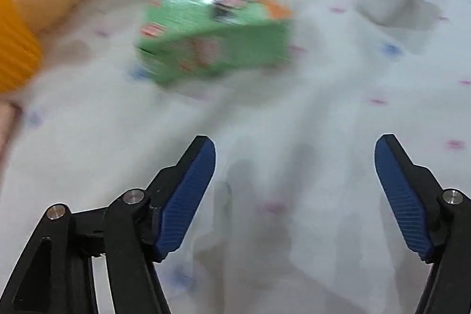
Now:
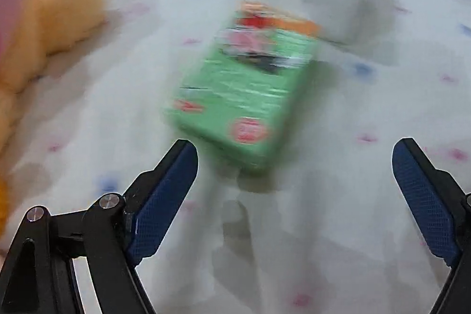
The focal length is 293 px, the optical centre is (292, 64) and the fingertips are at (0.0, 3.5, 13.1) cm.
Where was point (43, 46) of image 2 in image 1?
out of view
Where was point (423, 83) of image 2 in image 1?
[442, 77]
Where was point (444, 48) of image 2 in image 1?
[469, 58]
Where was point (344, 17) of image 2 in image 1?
[388, 3]
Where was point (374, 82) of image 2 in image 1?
[397, 61]
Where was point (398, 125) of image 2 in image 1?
[408, 101]
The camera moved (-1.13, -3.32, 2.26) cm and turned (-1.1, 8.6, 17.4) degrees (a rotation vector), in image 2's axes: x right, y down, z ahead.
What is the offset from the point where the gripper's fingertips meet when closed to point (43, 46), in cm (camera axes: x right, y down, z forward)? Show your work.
Same point in image 1: out of view, so can't triangulate
Depth by eye: about 17.0 cm
Right of the camera: about -19.9 cm
Down from the camera: about -1.4 cm
From the fingertips = (right, down, depth) - fingertips = (-19.9, -1.4, 17.0) - (0.0, 3.5, 13.1) = (-19.9, -4.9, 3.9) cm
Would the fingertips close on that exact spot? no
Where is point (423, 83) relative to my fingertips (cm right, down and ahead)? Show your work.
Same point in image 1: (442, 77)
Lens distortion: too large to triangulate
Depth by eye: about 17.3 cm
Right of the camera: about 8.4 cm
Down from the camera: about 1.2 cm
From the fingertips = (right, down, depth) - fingertips = (8.4, 1.2, 17.3) - (0.0, 3.5, 13.1) = (8.4, -2.3, 4.2) cm
Would the fingertips close on that exact spot? no
